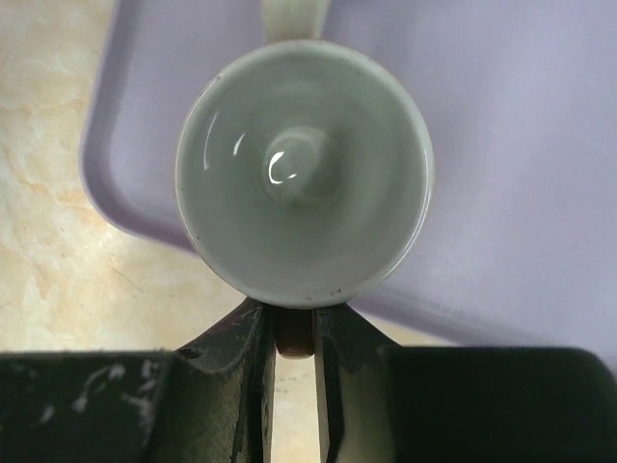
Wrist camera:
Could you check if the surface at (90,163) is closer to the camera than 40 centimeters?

Yes.

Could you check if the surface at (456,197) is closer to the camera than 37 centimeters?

Yes.

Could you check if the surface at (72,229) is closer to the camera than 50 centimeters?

Yes.

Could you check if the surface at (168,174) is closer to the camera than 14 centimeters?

No.

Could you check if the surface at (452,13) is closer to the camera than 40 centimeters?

Yes.

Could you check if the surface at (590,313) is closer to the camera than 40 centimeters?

Yes.

